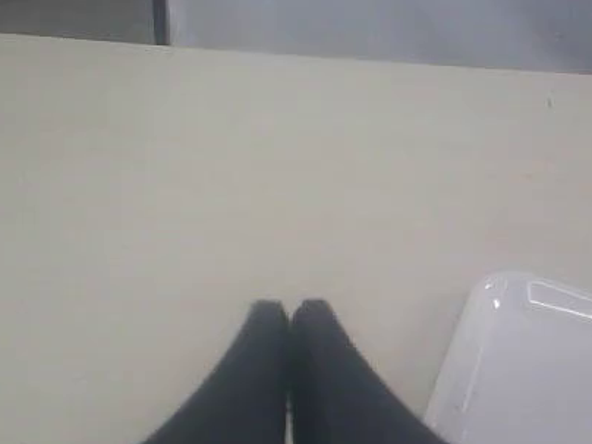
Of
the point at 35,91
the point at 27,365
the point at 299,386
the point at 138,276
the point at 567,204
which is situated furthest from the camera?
the point at 35,91

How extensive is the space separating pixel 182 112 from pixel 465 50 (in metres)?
0.531

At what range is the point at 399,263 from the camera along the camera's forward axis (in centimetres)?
42.2

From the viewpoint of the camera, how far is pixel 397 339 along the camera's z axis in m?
0.374

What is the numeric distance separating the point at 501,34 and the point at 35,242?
71.6 cm

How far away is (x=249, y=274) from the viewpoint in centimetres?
40.6

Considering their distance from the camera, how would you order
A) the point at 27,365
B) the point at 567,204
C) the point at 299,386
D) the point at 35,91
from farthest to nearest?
1. the point at 35,91
2. the point at 567,204
3. the point at 27,365
4. the point at 299,386

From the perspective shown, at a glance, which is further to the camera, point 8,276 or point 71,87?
point 71,87

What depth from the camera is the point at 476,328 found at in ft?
1.232

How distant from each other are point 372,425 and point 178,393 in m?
0.272

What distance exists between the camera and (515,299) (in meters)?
0.392

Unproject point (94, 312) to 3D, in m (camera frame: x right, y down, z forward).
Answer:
(-0.104, 0.047, 0.377)

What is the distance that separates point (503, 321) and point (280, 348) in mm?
303

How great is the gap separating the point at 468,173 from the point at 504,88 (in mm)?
152

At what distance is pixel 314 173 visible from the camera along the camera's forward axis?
492mm

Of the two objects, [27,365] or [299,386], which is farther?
[27,365]

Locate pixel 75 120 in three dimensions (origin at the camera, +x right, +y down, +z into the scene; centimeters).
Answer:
(-16.3, -7.5, 53.1)

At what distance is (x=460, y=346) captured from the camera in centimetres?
36.4

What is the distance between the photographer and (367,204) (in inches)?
18.37

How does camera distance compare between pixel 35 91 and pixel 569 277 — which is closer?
pixel 569 277

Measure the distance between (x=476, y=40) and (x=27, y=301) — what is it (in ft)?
2.410

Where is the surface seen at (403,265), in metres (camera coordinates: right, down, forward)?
(0.062, 0.025, 0.419)

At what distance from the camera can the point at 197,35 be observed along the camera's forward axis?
3.105 ft
